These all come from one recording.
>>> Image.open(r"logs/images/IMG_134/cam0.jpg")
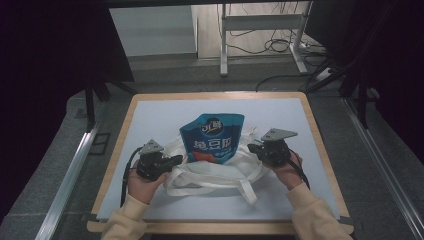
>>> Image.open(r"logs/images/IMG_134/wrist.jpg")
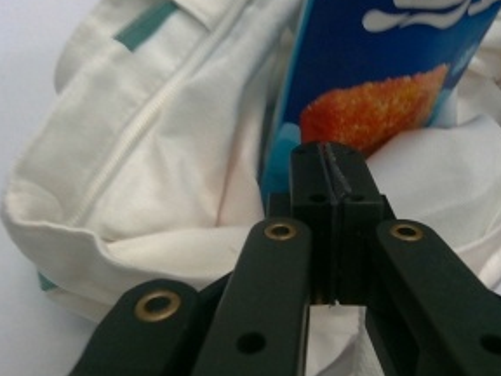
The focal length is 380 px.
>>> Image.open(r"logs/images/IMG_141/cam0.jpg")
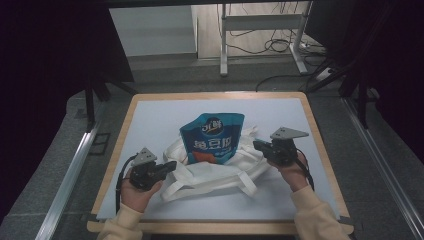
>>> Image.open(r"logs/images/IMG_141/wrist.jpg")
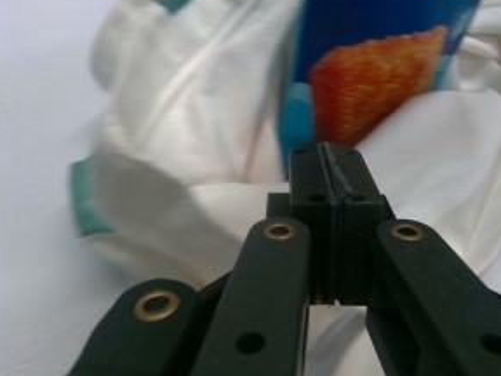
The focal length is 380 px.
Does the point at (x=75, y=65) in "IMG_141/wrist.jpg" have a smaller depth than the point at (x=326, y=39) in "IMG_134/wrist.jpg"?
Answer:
No.
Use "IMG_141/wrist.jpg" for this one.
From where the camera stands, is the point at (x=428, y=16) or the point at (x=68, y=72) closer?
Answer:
point at (x=428, y=16)
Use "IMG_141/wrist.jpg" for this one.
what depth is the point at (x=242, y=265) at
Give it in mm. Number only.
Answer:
69
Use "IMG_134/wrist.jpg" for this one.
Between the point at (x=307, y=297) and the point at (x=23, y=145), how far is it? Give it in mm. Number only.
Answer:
214
